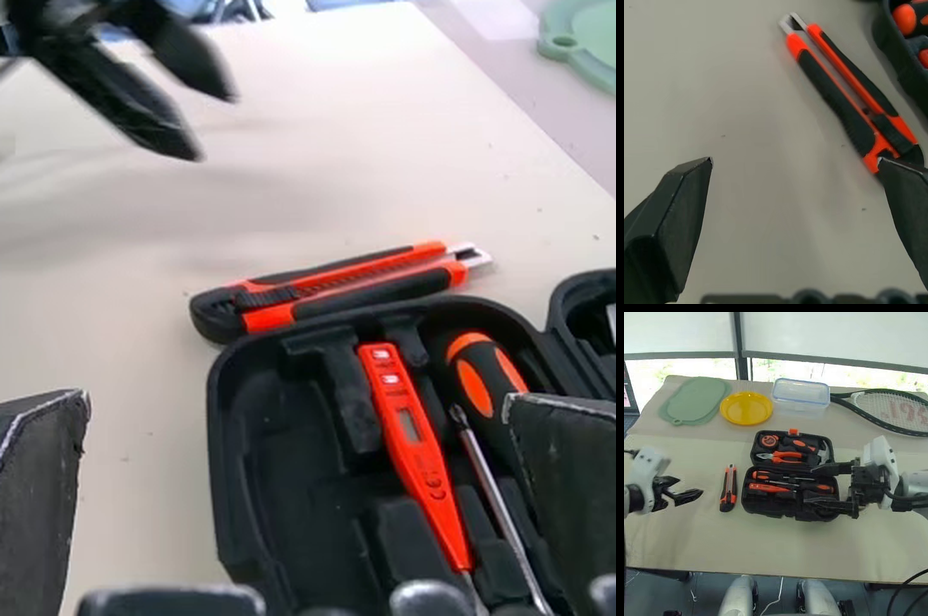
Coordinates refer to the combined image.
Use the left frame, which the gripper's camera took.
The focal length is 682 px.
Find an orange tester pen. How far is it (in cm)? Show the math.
Location: (411, 438)
Edge pixels: (407, 489), (447, 473)
Span in the image = sqrt((447 - 407)**2 + (489 - 473)**2) = 43 px
True span ~ 1.6 cm
Depth = focal length * true span / span in the image = 682 * 1.6 / 43 = 25.4 cm
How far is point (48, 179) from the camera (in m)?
0.435
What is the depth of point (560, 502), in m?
0.088
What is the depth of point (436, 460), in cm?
25.1
